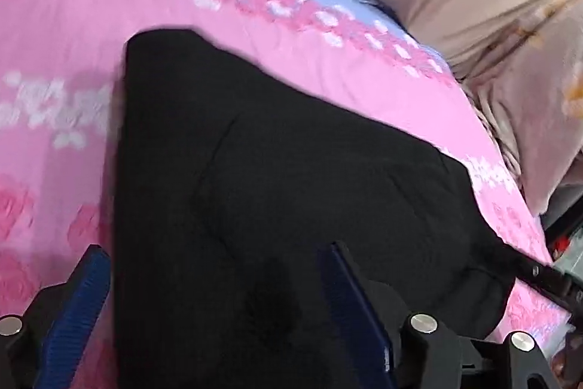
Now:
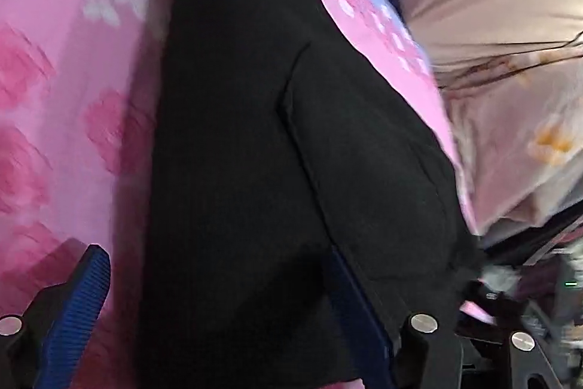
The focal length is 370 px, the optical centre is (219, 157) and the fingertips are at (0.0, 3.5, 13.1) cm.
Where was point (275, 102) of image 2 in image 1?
[198, 191]
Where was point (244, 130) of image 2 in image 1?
[171, 224]
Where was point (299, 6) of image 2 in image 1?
[228, 82]
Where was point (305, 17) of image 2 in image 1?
[235, 90]
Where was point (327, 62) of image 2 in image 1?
[262, 126]
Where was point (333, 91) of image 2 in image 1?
[269, 154]
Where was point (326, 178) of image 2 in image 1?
[253, 249]
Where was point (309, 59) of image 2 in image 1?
[239, 131]
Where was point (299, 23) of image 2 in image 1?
[228, 98]
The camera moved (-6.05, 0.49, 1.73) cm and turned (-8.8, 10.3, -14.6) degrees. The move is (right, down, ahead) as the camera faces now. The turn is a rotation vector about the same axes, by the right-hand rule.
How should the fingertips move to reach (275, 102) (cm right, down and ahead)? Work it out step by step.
Match in image 1: (198, 191)
Lens distortion: small
Corrected for the turn = (198, 191) rotated by (8.8, -10.3, 14.6) degrees = (130, 119)
Parallax in x = 130 − 275 = -145 px
Pixels from centre = 130 − 219 = -89 px
Depth = (focal length × move right − pixels from centre × move ahead) / parallax = (370 × (-6.05) − (-89) × 1.73) / (-145) = (-2238.5 − (-153.97)) / (-145) = -2084.53 / (-145) = 14.4 cm
Right of the camera = (x − centre x) × depth / focal length = (275 − 219) × 14.4 / 370 = 2.2 cm
Down from the camera = (y − centre y) × depth / focal length = (102 − 157) × 14.4 / 370 = -2.1 cm
From the fingertips = (right, down, depth) − fingertips = (2.2, -2.1, 14.4) − (0.0, 3.5, 13.1) = (2.2, -5.6, 1.3) cm
Between the fingers? no
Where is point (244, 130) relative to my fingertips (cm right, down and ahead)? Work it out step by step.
Match in image 1: (171, 224)
Lens distortion: small
Corrected for the turn = (171, 224) rotated by (8.8, -10.3, 14.6) degrees = (94, 145)
Parallax in x = 94 − 244 = -150 px
Pixels from centre = 94 − 219 = -125 px
Depth = (focal length × move right − pixels from centre × move ahead) / parallax = (370 × (-6.05) − (-125) × 1.73) / (-150) = (-2238.5 − (-216.25)) / (-150) = -2022.25 / (-150) = 13.5 cm
Right of the camera = (x − centre x) × depth / focal length = (244 − 219) × 13.5 / 370 = 0.9 cm
Down from the camera = (y − centre y) × depth / focal length = (130 − 157) × 13.5 / 370 = -1.0 cm
From the fingertips = (right, down, depth) − fingertips = (0.9, -1.0, 13.5) − (0.0, 3.5, 13.1) = (0.9, -4.5, 0.4) cm
Between the fingers? no
